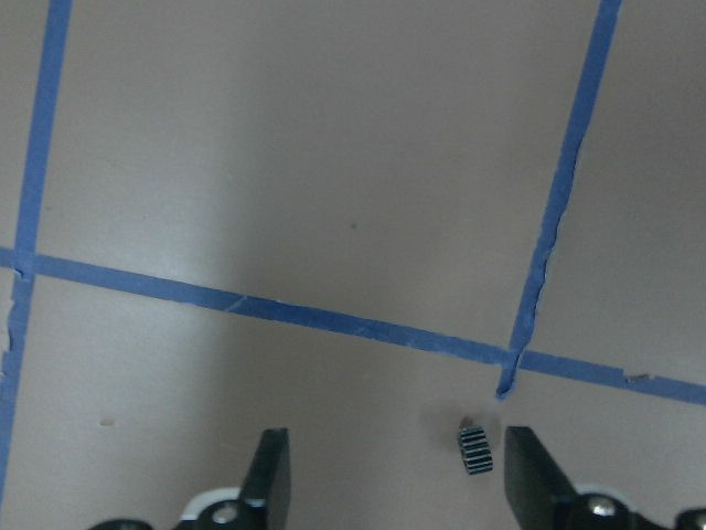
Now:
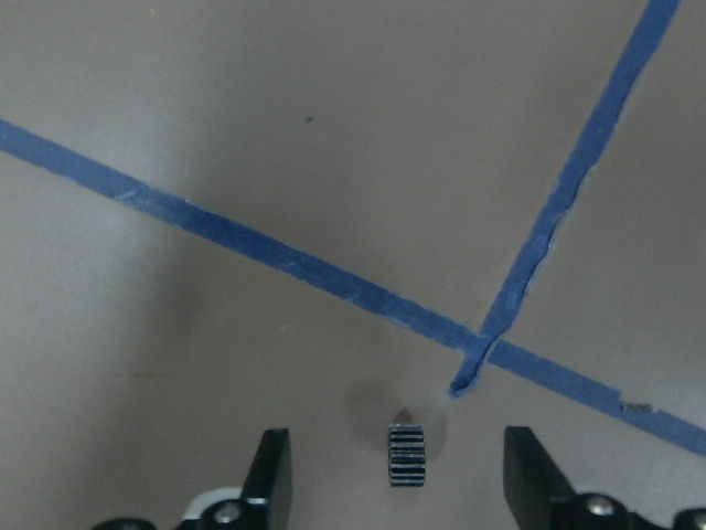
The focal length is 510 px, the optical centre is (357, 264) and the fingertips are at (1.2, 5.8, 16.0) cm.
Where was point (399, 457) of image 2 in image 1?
[471, 452]
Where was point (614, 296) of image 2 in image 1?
[602, 301]
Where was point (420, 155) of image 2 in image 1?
[437, 233]
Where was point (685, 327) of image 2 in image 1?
[659, 312]
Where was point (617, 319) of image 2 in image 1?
[607, 317]
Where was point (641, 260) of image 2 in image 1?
[615, 271]
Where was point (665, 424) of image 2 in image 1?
[662, 386]
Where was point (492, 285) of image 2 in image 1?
[510, 312]
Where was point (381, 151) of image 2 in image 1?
[408, 237]
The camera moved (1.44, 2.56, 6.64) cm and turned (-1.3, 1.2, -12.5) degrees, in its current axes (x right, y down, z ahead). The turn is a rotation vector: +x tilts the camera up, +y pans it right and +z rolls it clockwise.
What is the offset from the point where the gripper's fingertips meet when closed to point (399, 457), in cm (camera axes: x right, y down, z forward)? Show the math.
In image 1: (471, 452)
Lens distortion: small
With the camera's turn undone = (471, 452) rotated by (1.3, -1.2, 12.5) degrees = (417, 457)
Shift in x = 417 - 399 = 18 px
Pixels from centre = 417 - 357 = 60 px
Depth = (focal length * move right - pixels from centre * move ahead) / shift = (510 * 1.44 - 60 * 6.64) / 18 = (734.4 - 398.4) / 18 = 336 / 18 = 18.7 cm
Right of the camera = (x - centre x) * depth / focal length = (399 - 357) * 18.7 / 510 = 1.5 cm
Down from the camera = (y - centre y) * depth / focal length = (457 - 264) * 18.7 / 510 = 7.1 cm
Offset = (right, down, depth) - fingertips = (1.5, 7.1, 18.7) - (1.2, 5.8, 16.0) = (0.3, 1.3, 2.7) cm
Between the fingers? no
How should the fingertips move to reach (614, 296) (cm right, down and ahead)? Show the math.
In image 1: (602, 301)
Lens distortion: small
With the camera's turn undone = (602, 301) rotated by (1.3, -1.2, 12.5) degrees = (576, 340)
Shift in y = 340 - 296 = 44 px
Pixels from centre = 340 - 264 = 76 px
Depth = (focal length * move down - pixels from centre * move ahead) / shift = (510 * 2.56 - 76 * 6.64) / 44 = (1305.6 - 504.64) / 44 = 800.96 / 44 = 18.2 cm
Right of the camera = (x - centre x) * depth / focal length = (614 - 357) * 18.2 / 510 = 9.2 cm
Down from the camera = (y - centre y) * depth / focal length = (296 - 264) * 18.2 / 510 = 1.1 cm
Offset = (right, down, depth) - fingertips = (9.2, 1.1, 18.2) - (1.2, 5.8, 16.0) = (8.0, -4.7, 2.2) cm
Between the fingers? no
